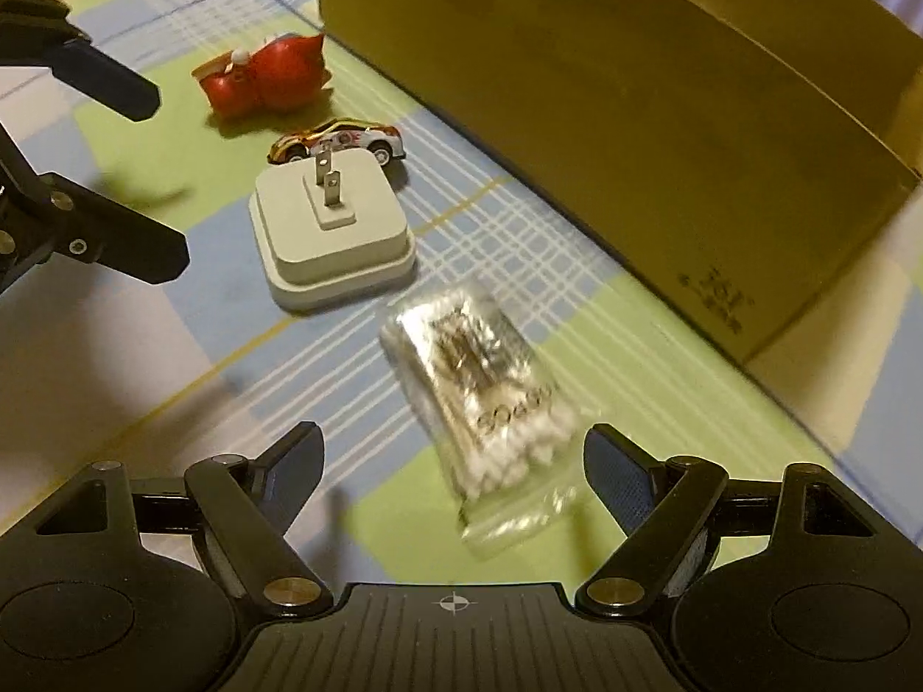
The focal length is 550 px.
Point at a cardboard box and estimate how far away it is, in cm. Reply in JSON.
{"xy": [681, 75], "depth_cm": 17.2}
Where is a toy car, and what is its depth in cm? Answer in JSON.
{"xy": [342, 132], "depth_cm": 24.1}
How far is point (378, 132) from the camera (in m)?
0.246
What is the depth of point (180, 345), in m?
0.205
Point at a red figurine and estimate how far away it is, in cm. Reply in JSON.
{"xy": [284, 75], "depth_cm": 25.6}
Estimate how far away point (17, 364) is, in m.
0.187
